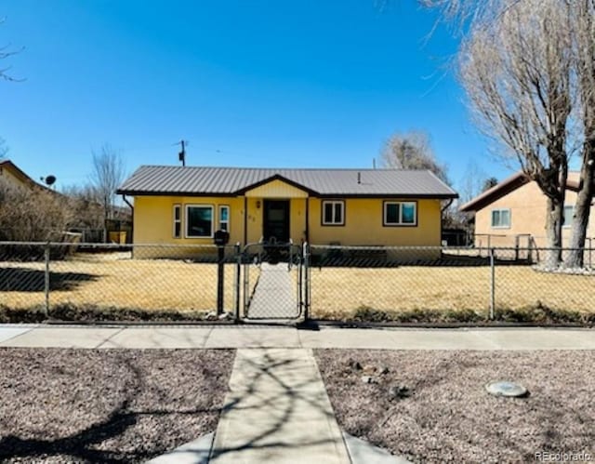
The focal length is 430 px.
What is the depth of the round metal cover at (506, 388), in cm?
385.2
